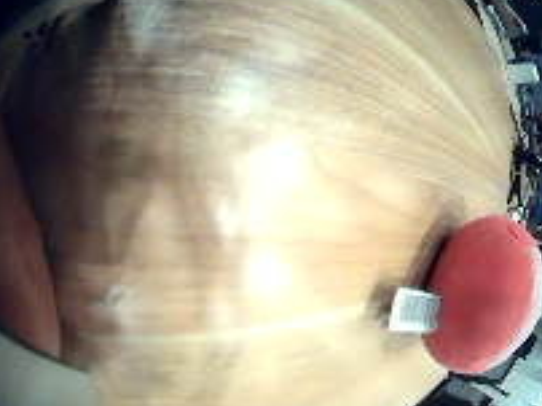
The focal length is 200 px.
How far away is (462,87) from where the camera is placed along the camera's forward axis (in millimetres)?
118

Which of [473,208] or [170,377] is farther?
[473,208]

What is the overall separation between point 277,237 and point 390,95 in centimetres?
9.5

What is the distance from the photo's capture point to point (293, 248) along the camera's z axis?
0.266 ft

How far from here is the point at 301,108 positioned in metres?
0.075

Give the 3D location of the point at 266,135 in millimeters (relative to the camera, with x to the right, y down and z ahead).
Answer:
(-2, -24, 72)

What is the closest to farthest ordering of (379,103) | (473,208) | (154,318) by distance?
(154,318) < (379,103) < (473,208)

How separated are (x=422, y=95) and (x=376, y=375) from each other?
0.223 m

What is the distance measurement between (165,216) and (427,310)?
149 millimetres

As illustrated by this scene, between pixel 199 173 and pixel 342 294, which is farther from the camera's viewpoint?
pixel 342 294

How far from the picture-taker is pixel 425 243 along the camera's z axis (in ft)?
0.376

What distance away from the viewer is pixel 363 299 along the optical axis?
99 millimetres

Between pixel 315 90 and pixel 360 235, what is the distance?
7.0 centimetres

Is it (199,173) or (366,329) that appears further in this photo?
(366,329)

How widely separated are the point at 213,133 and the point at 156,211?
31mm

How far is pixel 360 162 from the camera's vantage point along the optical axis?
0.285ft

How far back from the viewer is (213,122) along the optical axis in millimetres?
66

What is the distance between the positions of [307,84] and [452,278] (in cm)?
13.8

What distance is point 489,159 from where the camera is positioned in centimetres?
15.6

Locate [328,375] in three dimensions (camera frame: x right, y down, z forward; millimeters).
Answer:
(32, 111, 100)

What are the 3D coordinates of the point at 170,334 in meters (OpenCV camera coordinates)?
(-0.042, 0.051, 0.068)

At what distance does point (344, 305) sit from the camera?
9.5 centimetres

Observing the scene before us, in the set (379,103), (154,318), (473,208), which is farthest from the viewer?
(473,208)
